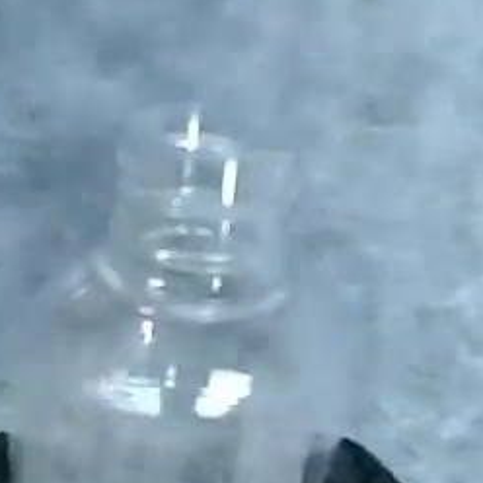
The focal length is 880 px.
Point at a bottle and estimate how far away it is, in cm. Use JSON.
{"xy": [158, 429], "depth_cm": 12.8}
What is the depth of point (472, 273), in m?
0.120
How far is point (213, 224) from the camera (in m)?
0.112
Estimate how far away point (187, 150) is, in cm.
11.2
